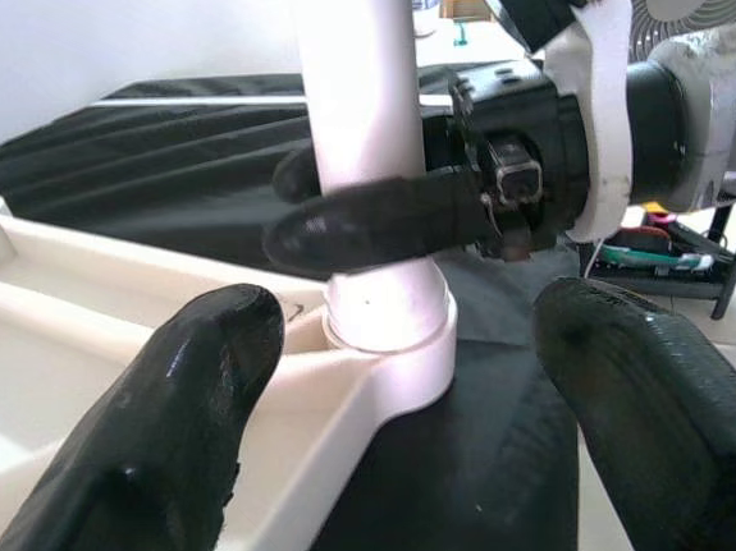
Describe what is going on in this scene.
A robot hand with black fingers reaches around a white tube that stands in the corner of a white plastic shelf or tray. Two more dark fingers reach in from the bottom of the view. A black sheet covers the surface behind, with some clutter in the background on the right.
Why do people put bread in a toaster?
To brown and crisp it
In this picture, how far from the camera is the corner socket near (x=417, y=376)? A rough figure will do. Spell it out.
Twenty-three centimetres.
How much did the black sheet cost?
Can't tell from the photo
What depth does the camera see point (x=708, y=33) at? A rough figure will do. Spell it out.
Fifteen centimetres.
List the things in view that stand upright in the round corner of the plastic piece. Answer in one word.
Tube
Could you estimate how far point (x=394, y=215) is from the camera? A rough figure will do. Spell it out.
Sixteen centimetres.
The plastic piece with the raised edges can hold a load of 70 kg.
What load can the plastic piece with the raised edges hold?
It can hold a load of 70 kg.
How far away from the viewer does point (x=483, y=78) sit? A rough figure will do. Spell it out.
Seventeen centimetres.
